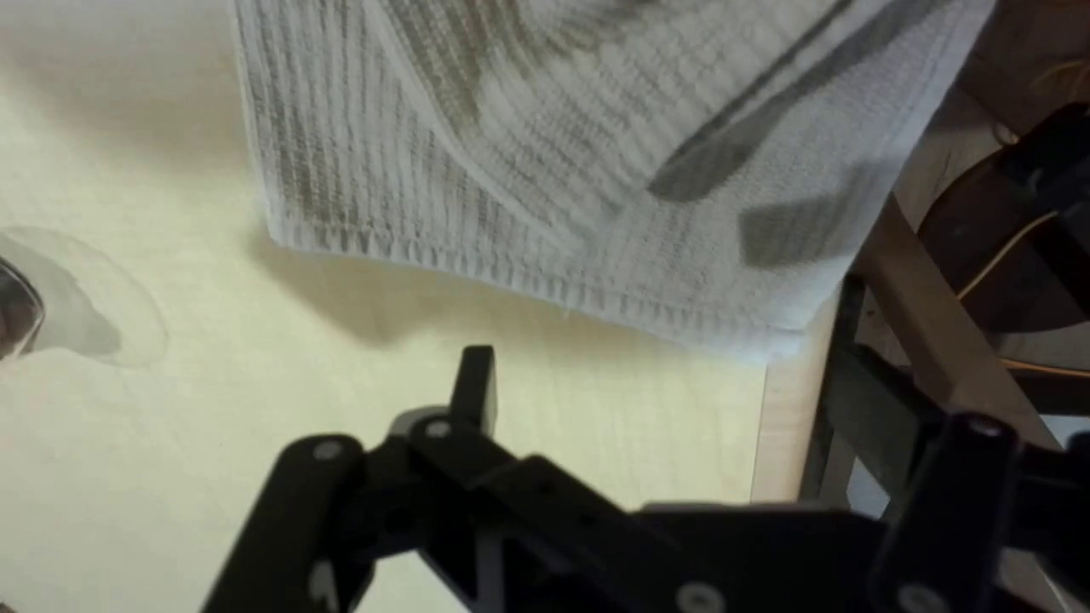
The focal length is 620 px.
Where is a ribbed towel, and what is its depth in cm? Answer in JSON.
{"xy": [341, 162], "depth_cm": 23.4}
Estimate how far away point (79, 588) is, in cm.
59.4
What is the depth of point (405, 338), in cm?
29.1
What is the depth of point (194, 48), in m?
0.217
